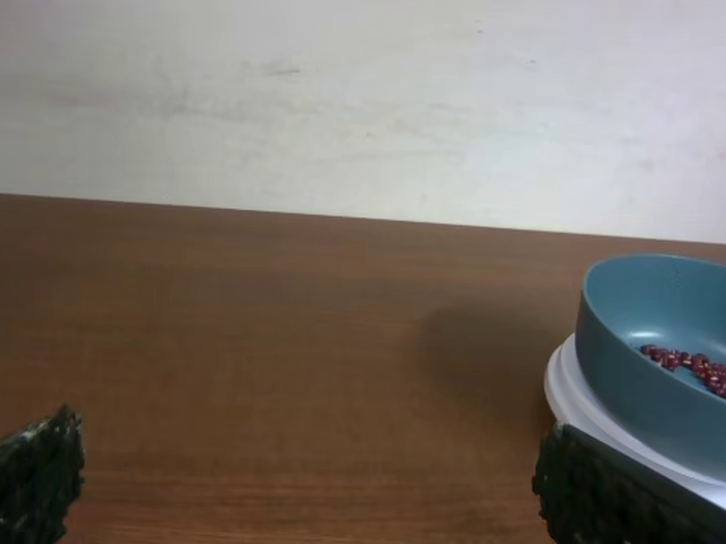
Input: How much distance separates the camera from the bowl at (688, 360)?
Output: The bowl at (688, 360) sits about 36.7 cm away.
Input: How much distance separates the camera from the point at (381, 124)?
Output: The point at (381, 124) sits about 58.1 cm away.
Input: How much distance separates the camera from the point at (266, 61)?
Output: The point at (266, 61) sits about 53.6 cm away.
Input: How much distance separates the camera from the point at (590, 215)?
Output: The point at (590, 215) sits about 65.8 cm away.
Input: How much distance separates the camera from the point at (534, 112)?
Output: The point at (534, 112) sits about 58.8 cm away.
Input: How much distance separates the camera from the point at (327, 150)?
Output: The point at (327, 150) sits about 59.0 cm away.
